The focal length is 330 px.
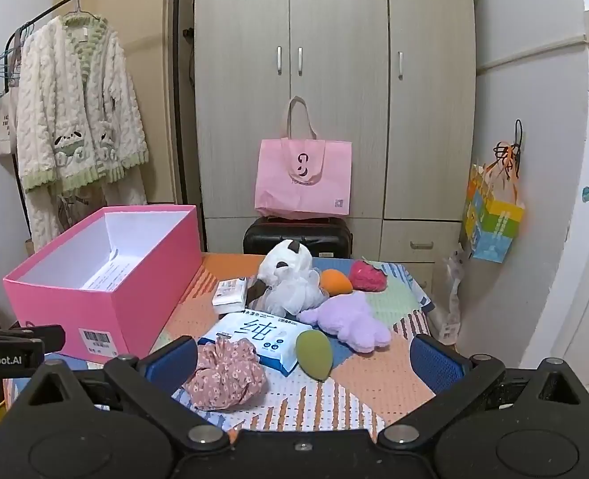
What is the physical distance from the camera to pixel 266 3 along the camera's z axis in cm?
95.7

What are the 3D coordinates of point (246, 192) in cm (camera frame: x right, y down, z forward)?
(-17.8, -17.5, 122.9)

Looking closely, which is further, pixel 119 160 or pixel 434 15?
pixel 119 160

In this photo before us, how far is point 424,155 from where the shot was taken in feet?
3.737

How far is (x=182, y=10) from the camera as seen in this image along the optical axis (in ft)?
3.749

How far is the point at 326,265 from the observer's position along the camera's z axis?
58.4cm

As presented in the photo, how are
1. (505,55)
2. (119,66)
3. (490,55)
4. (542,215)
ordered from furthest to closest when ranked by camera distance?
(119,66) > (490,55) > (505,55) > (542,215)

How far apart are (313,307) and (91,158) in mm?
977

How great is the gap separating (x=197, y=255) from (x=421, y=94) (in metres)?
0.966

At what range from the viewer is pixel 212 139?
3.797ft

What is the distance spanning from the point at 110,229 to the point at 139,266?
293 mm

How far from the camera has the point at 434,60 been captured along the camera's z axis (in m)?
0.999

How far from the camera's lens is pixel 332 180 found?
3.505 ft

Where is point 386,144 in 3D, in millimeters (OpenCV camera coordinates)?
(331, -347, 1136)

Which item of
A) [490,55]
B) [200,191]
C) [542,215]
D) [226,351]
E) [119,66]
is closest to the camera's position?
[226,351]

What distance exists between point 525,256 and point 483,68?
0.759m

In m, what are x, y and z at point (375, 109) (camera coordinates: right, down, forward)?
(0.283, -0.464, 1.087)

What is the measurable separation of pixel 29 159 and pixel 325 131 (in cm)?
100.0

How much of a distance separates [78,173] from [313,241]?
828 millimetres

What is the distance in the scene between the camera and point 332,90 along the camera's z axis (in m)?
1.073

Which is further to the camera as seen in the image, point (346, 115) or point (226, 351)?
point (346, 115)

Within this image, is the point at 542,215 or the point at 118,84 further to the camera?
the point at 118,84

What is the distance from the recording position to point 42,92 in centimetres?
73.6
